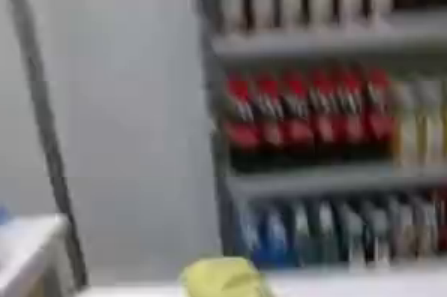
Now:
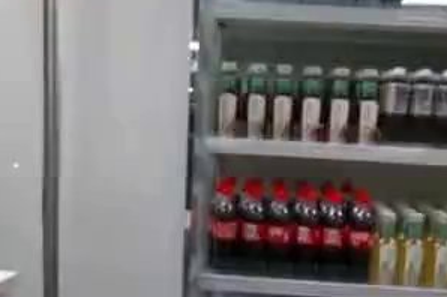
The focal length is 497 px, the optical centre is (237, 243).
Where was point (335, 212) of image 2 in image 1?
[353, 100]
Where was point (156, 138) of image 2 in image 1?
[146, 42]
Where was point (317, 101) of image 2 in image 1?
out of view
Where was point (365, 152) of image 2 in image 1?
[378, 32]
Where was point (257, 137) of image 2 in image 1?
[266, 30]
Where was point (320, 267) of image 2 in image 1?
[344, 157]
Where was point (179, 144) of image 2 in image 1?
[171, 45]
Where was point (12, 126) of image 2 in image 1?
out of view
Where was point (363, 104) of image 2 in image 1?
out of view
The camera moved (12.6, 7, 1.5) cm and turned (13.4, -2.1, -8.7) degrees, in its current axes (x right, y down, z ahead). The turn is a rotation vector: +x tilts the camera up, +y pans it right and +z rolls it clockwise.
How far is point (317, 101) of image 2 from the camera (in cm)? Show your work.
In image 1: out of view, so can't triangulate
Depth by eye ~ 127.9 cm
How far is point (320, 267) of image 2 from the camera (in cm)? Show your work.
In image 1: (344, 157)
Lens distortion: small
Corrected for the turn = (344, 157) rotated by (-13.4, 2.1, 8.7) degrees = (365, 292)
Parallax in x = 365 - 320 = 45 px
Pixels from centre = 365 - 237 = 128 px
Depth = (focal length * move right - pixels from centre * move ahead) / parallax = (497 * 12.6 - 128 * 1.5) / 45 = (6262.2 - 192) / 45 = 6070.2 / 45 = 134.9 cm
